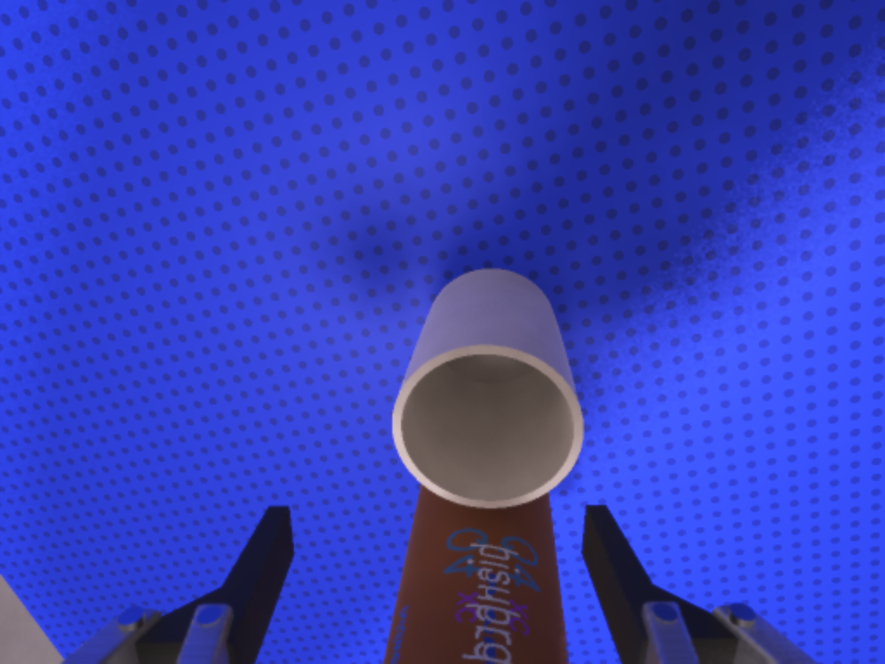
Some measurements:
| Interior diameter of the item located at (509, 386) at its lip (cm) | 5.0cm |
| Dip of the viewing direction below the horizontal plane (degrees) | 66 deg |
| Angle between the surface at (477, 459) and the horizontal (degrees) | 90 deg |
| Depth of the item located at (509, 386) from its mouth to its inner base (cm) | 7.5cm |
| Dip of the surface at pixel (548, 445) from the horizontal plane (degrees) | 90 deg |
